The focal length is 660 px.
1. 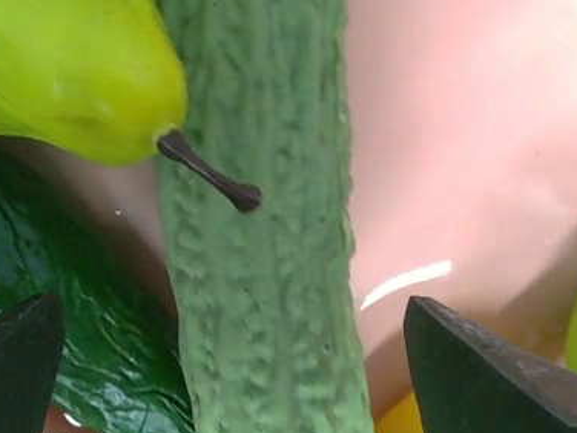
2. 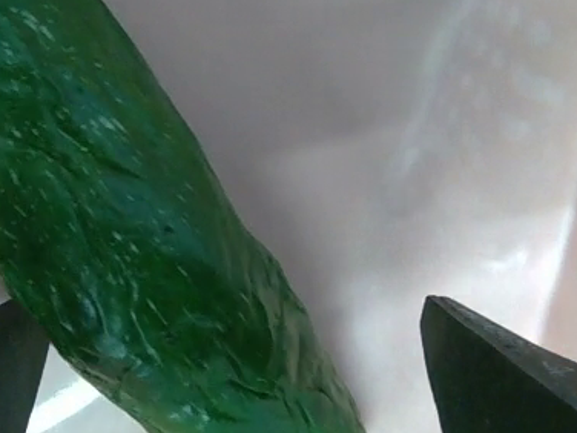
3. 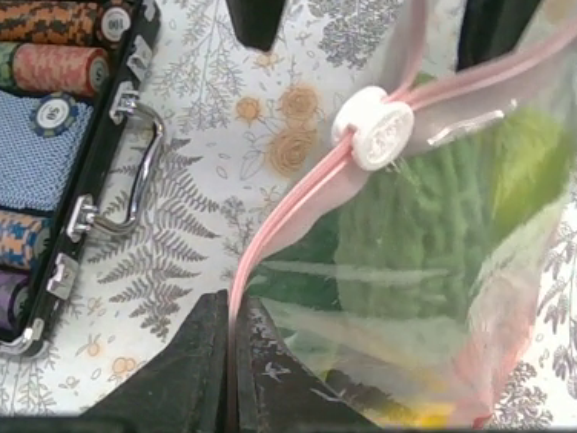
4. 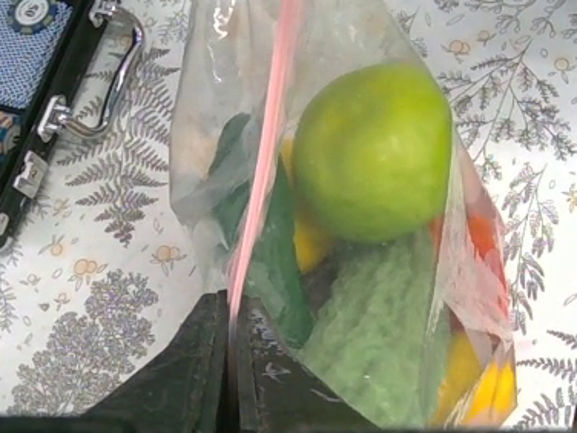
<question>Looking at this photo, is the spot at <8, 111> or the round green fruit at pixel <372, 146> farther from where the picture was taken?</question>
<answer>The more distant is the spot at <8, 111>.</answer>
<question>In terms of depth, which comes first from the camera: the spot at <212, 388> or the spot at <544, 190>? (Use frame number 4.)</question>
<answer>The spot at <212, 388> is closer.</answer>
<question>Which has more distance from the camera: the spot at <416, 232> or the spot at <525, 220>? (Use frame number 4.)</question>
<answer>The spot at <525, 220> is farther.</answer>
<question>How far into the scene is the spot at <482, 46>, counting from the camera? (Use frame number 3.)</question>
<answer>Depth: 5 in.</answer>
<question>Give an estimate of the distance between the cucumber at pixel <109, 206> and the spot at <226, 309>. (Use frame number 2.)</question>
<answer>About 1 in, straight-line.</answer>
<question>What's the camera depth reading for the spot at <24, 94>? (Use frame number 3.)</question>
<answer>It's about 21 in away.</answer>
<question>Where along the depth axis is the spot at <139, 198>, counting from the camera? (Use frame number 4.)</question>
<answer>Roughly 18 in from the viewpoint.</answer>
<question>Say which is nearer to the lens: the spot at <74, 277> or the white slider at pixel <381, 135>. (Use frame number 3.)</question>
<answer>The white slider at pixel <381, 135> is in front.</answer>
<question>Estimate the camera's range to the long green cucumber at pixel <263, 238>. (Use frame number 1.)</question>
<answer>I'd estimate 6 in.</answer>
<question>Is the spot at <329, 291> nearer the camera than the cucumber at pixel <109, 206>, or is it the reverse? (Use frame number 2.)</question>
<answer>That's the cucumber at pixel <109, 206>.</answer>
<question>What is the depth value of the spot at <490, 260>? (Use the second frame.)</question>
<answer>Depth: 7 in.</answer>
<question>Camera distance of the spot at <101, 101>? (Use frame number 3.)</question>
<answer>The camera is 19 in from the spot at <101, 101>.</answer>
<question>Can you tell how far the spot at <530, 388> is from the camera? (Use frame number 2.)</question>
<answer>Approximately 4 in.</answer>
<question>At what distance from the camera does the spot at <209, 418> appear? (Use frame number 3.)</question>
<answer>The depth is 3 in.</answer>
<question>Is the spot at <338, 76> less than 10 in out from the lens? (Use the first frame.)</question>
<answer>Yes</answer>
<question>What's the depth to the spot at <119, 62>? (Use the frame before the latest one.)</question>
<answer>About 20 in from the camera.</answer>
